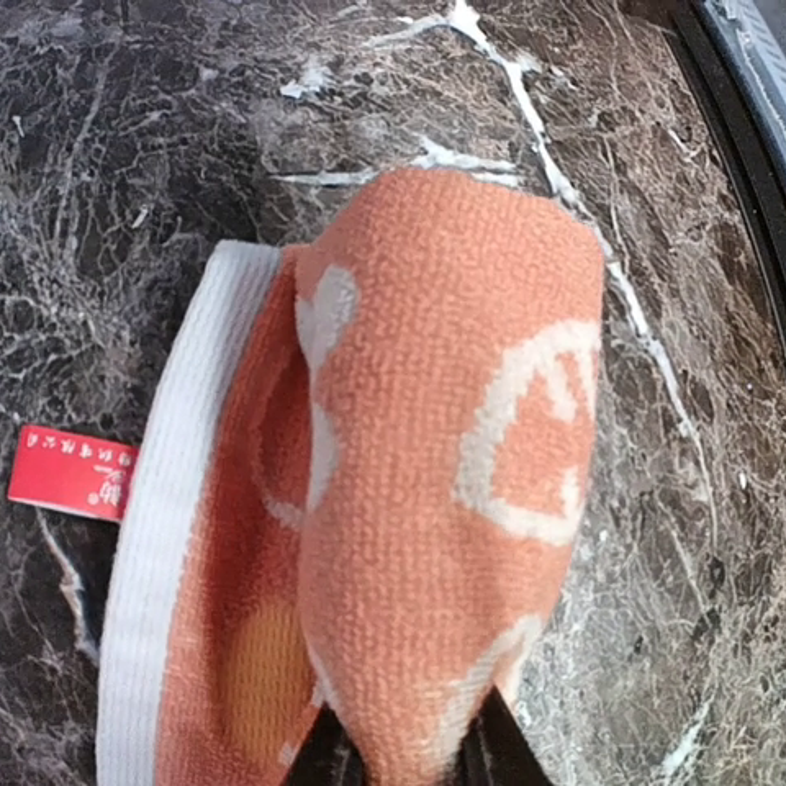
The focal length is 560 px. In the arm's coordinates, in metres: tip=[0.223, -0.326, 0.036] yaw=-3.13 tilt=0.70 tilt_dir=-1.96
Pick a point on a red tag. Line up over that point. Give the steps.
Red tag: pixel (71, 474)
Spot straight below the gripper: (376, 659)
Error right in the picture ~ -0.065 m
Error up in the picture ~ 0.040 m
Picture right, in the arm's axes = (cos(yaw), sin(yaw)) = (cos(-3.13), sin(-3.13)) = (-1.000, -0.012)
Picture up, in the arm's axes = (-sin(yaw), cos(yaw)) = (0.012, -1.000)
Move = error right * picture right + error up * picture up = -0.065 * (-1.000, -0.012) + 0.040 * (0.012, -1.000) = (0.065, -0.039) m
New position = tip + move = (0.223, -0.326) + (0.065, -0.039) = (0.288, -0.365) m
Distance to move = sqrt(0.065**2 + (-0.039)**2) = 0.076 m
Lined up already (within 0.02 m)? 0.076 >= 0.02, so no
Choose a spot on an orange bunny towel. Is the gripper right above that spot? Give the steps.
Orange bunny towel: pixel (375, 393)
Spot straight below the gripper: (376, 659)
Error right in the picture ~ -0.013 m
Error up in the picture ~ 0.049 m
Picture right, in the arm's axes = (cos(yaw), sin(yaw)) = (cos(-3.13), sin(-3.13)) = (-1.000, -0.012)
Picture up, in the arm's axes = (-sin(yaw), cos(yaw)) = (0.012, -1.000)
Move = error right * picture right + error up * picture up = -0.013 * (-1.000, -0.012) + 0.049 * (0.012, -1.000) = (0.014, -0.049) m
New position = tip + move = (0.223, -0.326) + (0.014, -0.049) = (0.237, -0.375) m
Distance to move = sqrt(0.014**2 + (-0.049)**2) = 0.051 m
Lined up (within 0.02 m)? 0.051 >= 0.02, so no
